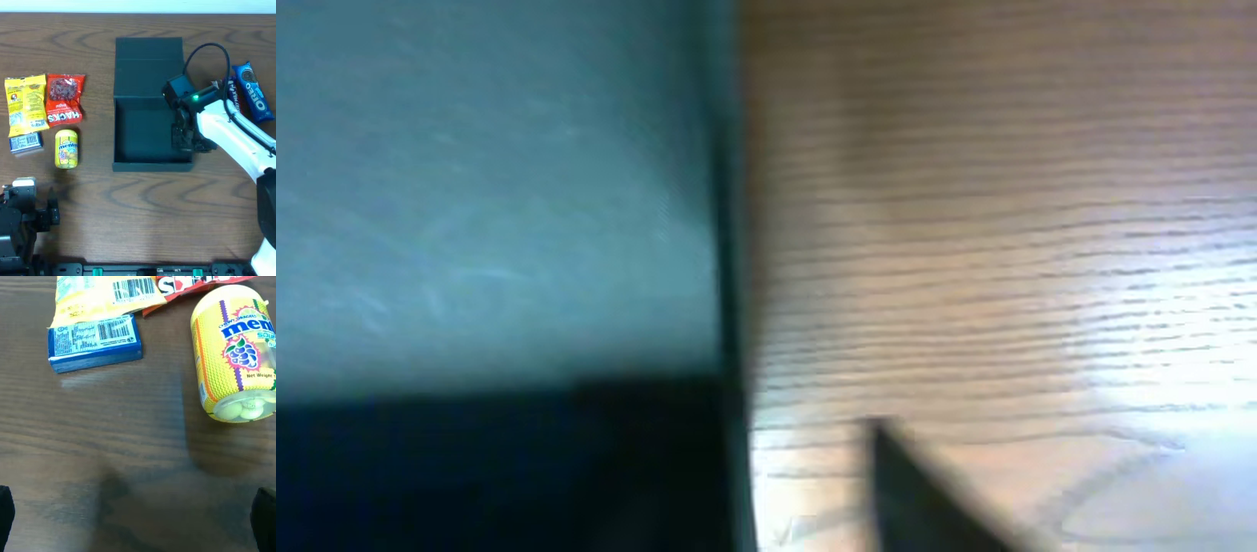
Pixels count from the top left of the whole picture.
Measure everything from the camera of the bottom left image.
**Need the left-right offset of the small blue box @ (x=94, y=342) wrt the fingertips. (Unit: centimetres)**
left: 2.9 cm

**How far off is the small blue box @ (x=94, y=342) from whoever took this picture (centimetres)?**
21.5 cm

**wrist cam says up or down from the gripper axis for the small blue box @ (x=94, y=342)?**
up

